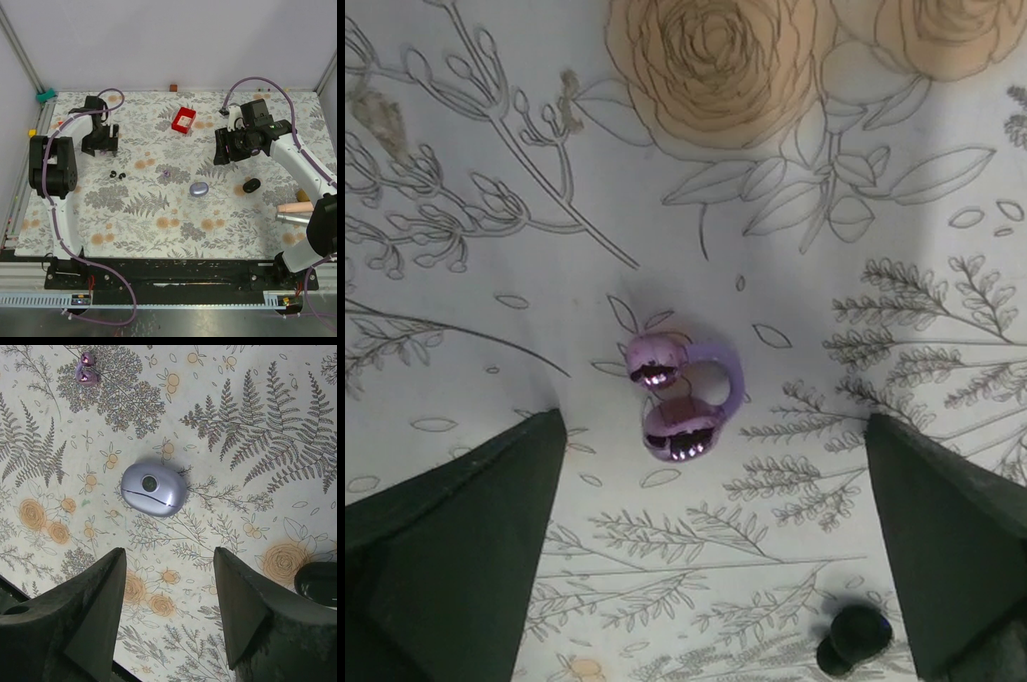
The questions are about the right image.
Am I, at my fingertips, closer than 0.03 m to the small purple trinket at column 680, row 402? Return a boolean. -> true
